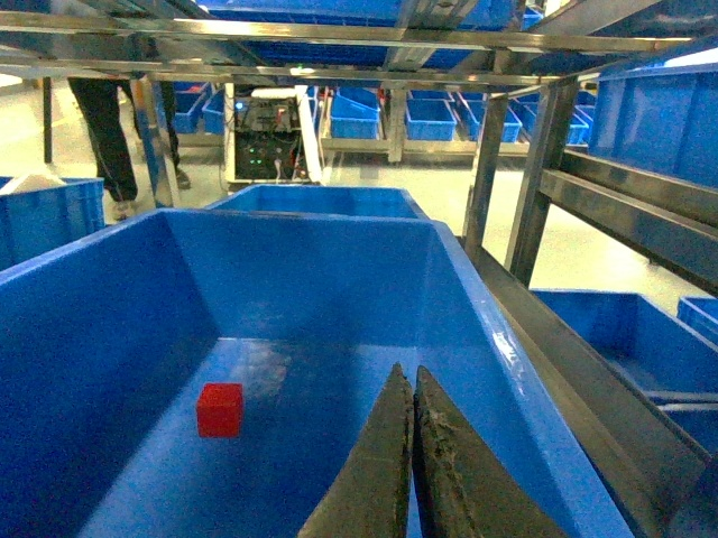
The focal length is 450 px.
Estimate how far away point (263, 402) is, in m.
0.466
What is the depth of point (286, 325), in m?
0.582
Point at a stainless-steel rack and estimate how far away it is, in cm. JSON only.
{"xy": [662, 215], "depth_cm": 52.1}
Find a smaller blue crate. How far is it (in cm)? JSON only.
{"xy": [40, 221], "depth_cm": 78.8}
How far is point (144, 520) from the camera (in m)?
0.329
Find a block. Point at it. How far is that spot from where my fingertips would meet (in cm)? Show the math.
Where the fingertips would meet: pixel (408, 378), depth: about 10.1 cm
Block: pixel (220, 404), depth: about 40.1 cm
Forward = object depth - fingertip depth = 40.1 - 10.1 = 30.0 cm
Right of the fingertips: about -14.2 cm
Down from the fingertips: about 9.1 cm
Total distance = sqrt(forward^2 + right^2 + down^2) = sqrt(30.0^2 + (-14.2)^2 + 9.1^2) = 34.4 cm
